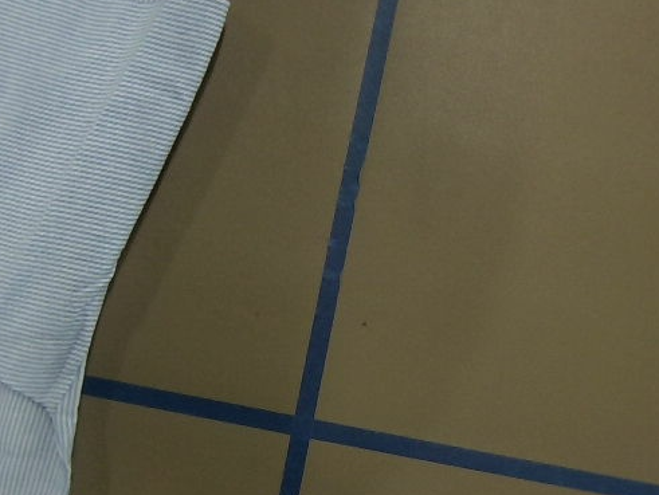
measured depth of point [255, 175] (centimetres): 31.7
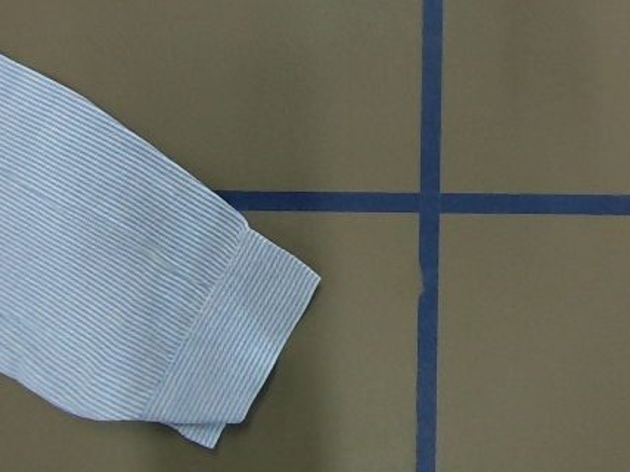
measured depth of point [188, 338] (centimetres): 33.6
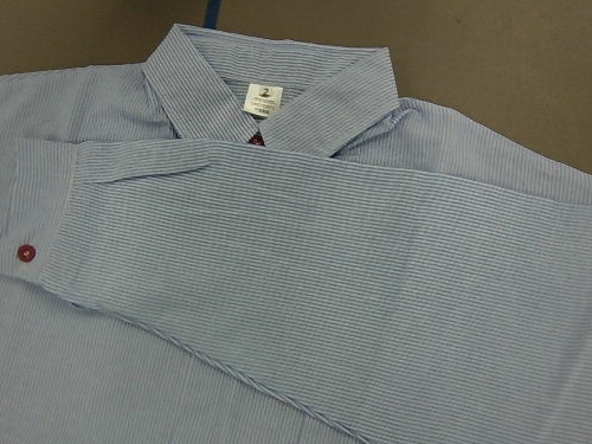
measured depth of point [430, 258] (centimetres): 36.8
